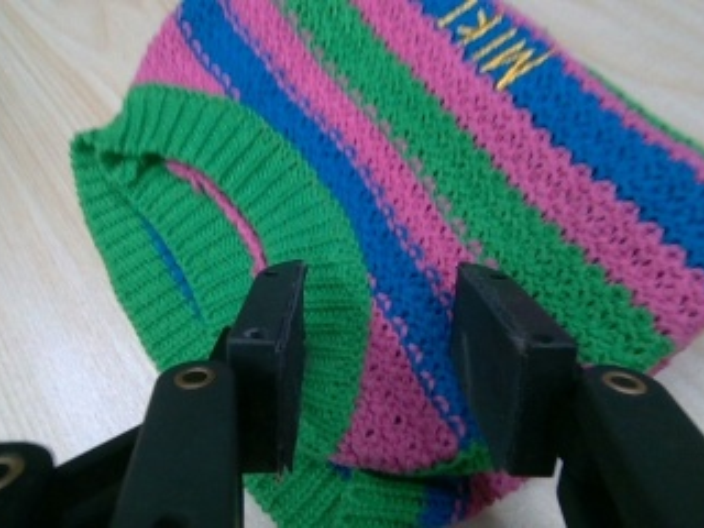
Q: Camera distance of the point at (375,243), in millimeters? Reply in plain English.
A: About 101 mm from the camera.
Q: What depth would a depth sensor at the camera report for the point at (326,240), in millimeters? Reply in plain English.
A: Depth: 103 mm.
Q: For my depth test, please say which of the point at (133,157) and the point at (339,324) is the farther object. Reply in plain English.
A: That's the point at (133,157).
Q: What's the depth to the point at (592,276), in millimeters? Reply in plain English.
A: Around 89 mm.
Q: What's the camera depth reading for the point at (458,496), in millimeters? Reply in plain English.
A: Close to 90 mm.
Q: What distance is the point at (632,273) from the camera at, in millimeters? Reply in plain English.
A: Maybe 87 mm.
